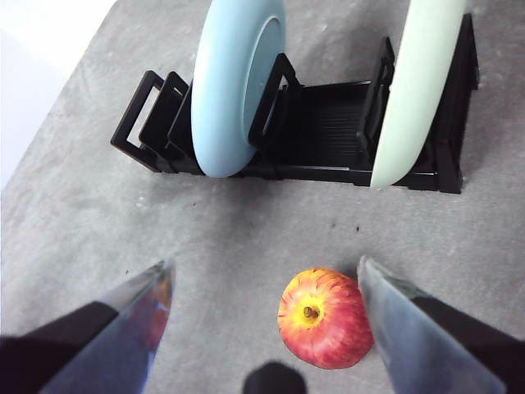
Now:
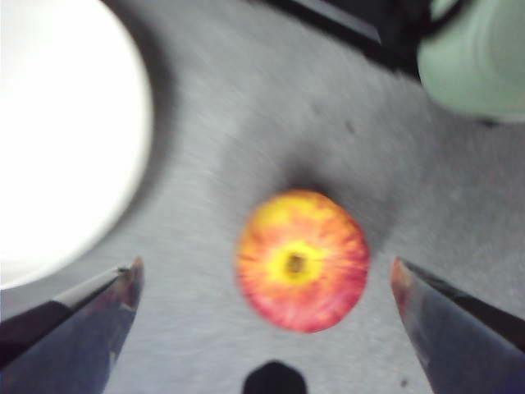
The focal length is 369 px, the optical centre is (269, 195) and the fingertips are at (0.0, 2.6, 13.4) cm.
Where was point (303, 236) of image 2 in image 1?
[308, 291]
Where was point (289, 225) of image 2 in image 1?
[299, 286]
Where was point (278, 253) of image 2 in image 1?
[297, 307]
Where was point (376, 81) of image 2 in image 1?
[367, 195]
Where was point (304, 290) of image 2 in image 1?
[316, 327]
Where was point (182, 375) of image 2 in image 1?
out of view
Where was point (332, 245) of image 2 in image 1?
[324, 291]
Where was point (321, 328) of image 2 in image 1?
[334, 356]
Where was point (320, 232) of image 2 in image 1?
[316, 285]
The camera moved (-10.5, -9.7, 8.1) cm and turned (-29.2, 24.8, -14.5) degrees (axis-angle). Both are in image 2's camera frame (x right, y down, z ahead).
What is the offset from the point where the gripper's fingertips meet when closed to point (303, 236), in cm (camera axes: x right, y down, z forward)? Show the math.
In image 1: (308, 291)
Lens distortion: small
Without the rotation = (308, 291) rotated by (29.2, -24.8, 14.5) degrees = (140, 83)
Shift in x = 140 - 303 = -163 px
Pixels from centre = 140 - 269 = -129 px
Depth = (focal length * move right - pixels from centre * move ahead) / shift = (369 * (-10.5) - (-129) * 8.1) / (-163) = (-3874.5 - (-1044.9)) / (-163) = -2829.6 / (-163) = 17.4 cm
Right of the camera = (x - centre x) * depth / focal length = (303 - 269) * 17.4 / 369 = 1.6 cm
Down from the camera = (y - centre y) * depth / focal length = (236 - 195) * 17.4 / 369 = 1.9 cm
Offset = (right, down, depth) - fingertips = (1.6, 1.9, 17.4) - (0.0, 2.6, 13.4) = (1.6, -0.7, 4.0) cm
If I closed now, would that point be between the fingertips? no
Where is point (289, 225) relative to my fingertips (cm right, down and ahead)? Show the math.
In image 1: (299, 286)
Lens distortion: small
Without the rotation = (299, 286) rotated by (29.2, -24.8, 14.5) degrees = (131, 75)
Shift in x = 131 - 289 = -158 px
Pixels from centre = 131 - 269 = -138 px
Depth = (focal length * move right - pixels from centre * move ahead) / shift = (369 * (-10.5) - (-138) * 8.1) / (-158) = (-3874.5 - (-1117.8)) / (-158) = -2756.7 / (-158) = 17.4 cm
Right of the camera = (x - centre x) * depth / focal length = (289 - 269) * 17.4 / 369 = 0.9 cm
Down from the camera = (y - centre y) * depth / focal length = (225 - 195) * 17.4 / 369 = 1.4 cm
Offset = (right, down, depth) - fingertips = (0.9, 1.4, 17.4) - (0.0, 2.6, 13.4) = (0.9, -1.2, 4.0) cm
If I closed now, would that point be between the fingertips? no
